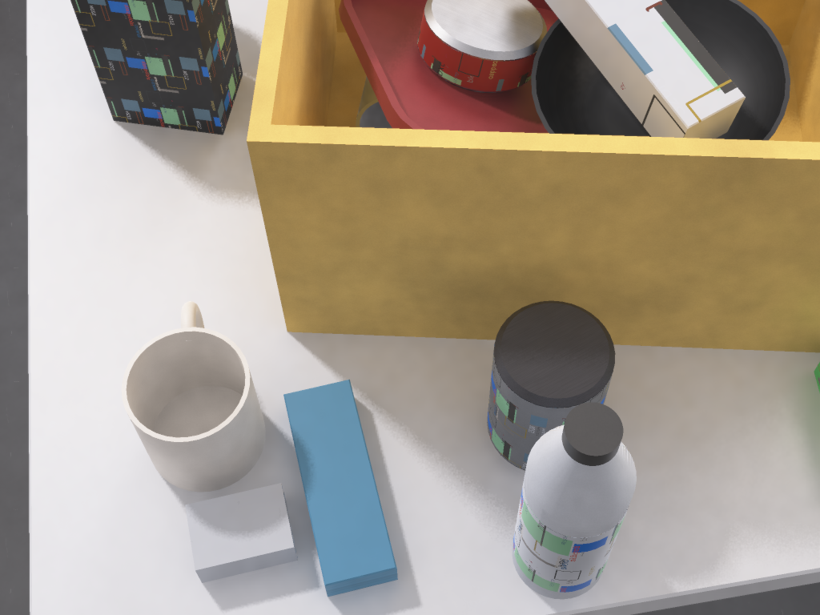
how far away is the bottle seen at x=572, y=503 from the camera in this shot
(in inches) Leave out the unit.
25.0

How wide is the block seen at x=240, y=532, so I know how far to open the claw (inches)? Leave out the unit.
2.5

Give the 3D distance separating the block seen at x=240, y=532 and the can seen at x=481, y=42. (in inches) Leave out the unit.
13.9

